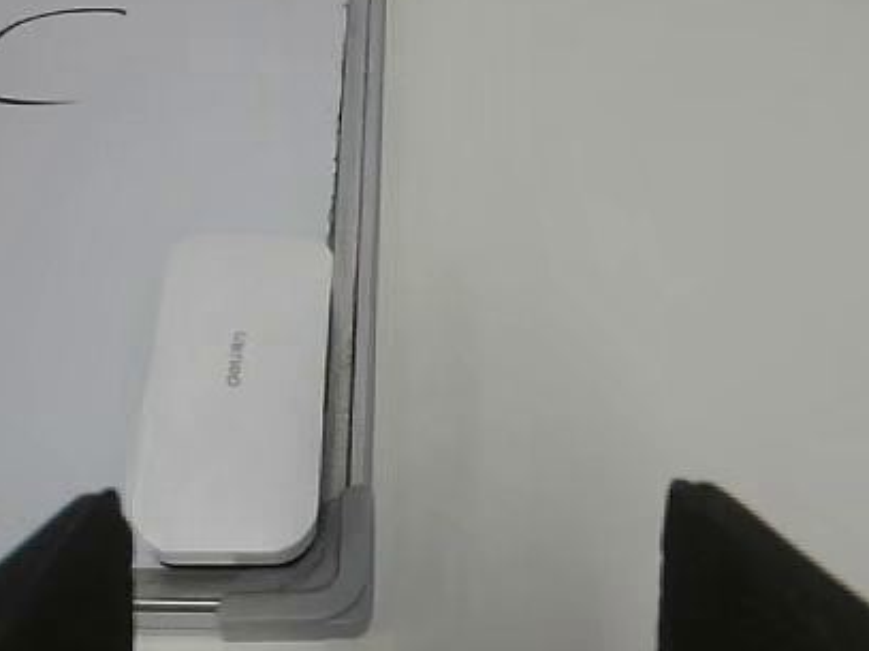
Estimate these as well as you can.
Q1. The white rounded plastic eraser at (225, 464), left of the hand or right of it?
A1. left

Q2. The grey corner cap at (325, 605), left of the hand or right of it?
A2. left

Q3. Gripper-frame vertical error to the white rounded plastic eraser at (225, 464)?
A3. down 10.5 cm

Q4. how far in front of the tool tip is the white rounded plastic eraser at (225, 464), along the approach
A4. 19.6 cm

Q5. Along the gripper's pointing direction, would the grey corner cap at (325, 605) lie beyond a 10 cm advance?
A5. yes

